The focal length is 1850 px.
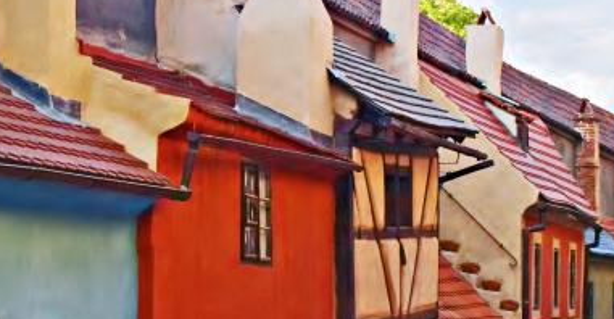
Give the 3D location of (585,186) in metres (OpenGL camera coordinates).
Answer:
(6.30, -0.60, -41.64)

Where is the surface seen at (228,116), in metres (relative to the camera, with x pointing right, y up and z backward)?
(-0.69, 0.37, -16.21)

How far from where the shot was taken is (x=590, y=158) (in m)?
41.9

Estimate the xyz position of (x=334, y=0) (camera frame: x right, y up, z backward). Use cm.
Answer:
(37, 215, -2496)

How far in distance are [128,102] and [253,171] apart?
2.67m

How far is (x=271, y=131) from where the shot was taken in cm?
1762

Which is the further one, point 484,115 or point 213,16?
point 484,115

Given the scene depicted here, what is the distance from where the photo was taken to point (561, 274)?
115 ft

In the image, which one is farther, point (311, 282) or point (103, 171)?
point (311, 282)

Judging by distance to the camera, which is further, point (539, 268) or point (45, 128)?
point (539, 268)

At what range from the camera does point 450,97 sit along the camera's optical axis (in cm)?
2928

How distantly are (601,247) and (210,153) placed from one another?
79.4 feet

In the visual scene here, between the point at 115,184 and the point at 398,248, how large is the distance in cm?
879

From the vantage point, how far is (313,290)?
63.6ft

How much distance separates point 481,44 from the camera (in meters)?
34.6

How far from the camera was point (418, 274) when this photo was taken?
75.4 feet

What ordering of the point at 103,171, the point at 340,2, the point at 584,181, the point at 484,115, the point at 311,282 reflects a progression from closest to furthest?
the point at 103,171 < the point at 311,282 < the point at 340,2 < the point at 484,115 < the point at 584,181

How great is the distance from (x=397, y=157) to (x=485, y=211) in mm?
9307

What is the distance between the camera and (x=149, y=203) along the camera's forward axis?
589 inches

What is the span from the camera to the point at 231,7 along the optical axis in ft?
66.0

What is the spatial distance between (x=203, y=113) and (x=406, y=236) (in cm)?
732

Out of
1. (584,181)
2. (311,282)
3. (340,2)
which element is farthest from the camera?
(584,181)

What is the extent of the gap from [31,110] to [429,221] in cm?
998
